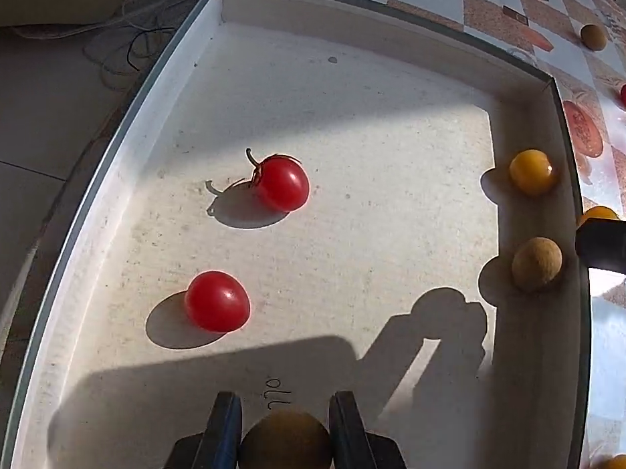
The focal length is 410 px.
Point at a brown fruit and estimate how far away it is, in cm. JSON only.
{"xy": [287, 454], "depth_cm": 10.2}
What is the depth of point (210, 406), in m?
0.149
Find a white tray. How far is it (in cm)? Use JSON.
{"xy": [380, 291], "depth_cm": 16.7}
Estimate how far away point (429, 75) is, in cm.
21.1
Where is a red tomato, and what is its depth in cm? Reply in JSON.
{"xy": [216, 300], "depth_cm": 14.1}
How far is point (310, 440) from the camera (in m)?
0.105
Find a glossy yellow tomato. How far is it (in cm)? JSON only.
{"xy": [621, 466], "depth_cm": 14.3}
